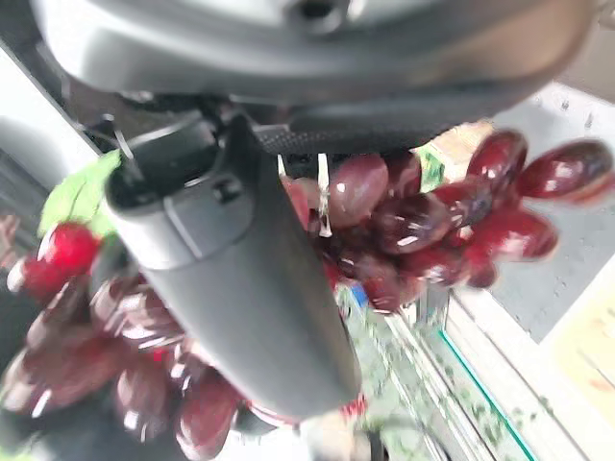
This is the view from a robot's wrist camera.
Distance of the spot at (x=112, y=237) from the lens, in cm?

12

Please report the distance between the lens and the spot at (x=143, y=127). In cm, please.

5

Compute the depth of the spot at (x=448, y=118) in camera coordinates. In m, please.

0.06

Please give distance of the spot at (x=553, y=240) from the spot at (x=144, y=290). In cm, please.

14

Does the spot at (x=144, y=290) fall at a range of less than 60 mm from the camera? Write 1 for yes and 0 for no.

0

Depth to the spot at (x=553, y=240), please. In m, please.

0.10

